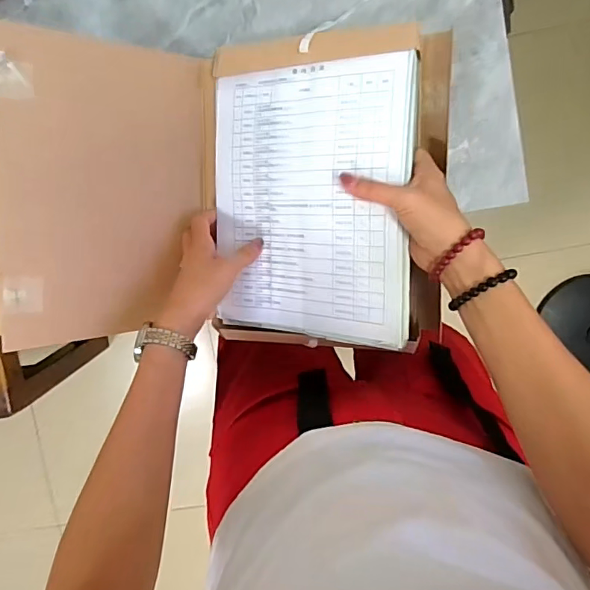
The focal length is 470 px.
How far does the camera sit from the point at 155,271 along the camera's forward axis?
21.49 inches

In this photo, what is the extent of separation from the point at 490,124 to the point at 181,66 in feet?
1.187

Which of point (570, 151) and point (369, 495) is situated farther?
point (570, 151)

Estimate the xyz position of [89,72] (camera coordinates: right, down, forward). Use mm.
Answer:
(-212, -229, 461)

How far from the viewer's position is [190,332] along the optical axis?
453 mm

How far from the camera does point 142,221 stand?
0.534m

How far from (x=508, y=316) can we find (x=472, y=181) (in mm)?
224

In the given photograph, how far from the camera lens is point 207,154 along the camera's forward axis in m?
0.555

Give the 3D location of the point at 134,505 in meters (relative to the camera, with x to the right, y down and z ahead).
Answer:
(-0.124, 0.160, 0.377)

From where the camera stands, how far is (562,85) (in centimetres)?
133.6

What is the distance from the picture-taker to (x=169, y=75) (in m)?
0.509

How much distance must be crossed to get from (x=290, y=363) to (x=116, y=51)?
44.9 cm

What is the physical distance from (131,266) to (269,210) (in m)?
0.173

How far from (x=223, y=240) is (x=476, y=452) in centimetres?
32.5

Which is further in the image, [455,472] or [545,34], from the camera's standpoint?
[545,34]

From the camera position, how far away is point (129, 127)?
50.1 centimetres

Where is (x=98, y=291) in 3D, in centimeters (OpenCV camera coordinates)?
(-21.8, -0.5, 52.0)

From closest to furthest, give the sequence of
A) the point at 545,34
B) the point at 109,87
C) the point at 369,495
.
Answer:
the point at 369,495 → the point at 109,87 → the point at 545,34

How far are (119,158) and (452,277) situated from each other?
0.368m

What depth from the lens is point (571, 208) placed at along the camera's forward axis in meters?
1.428

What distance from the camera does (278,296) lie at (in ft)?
1.723

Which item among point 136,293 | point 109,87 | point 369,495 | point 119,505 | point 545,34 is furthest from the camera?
point 545,34

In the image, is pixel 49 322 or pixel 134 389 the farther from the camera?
pixel 49 322
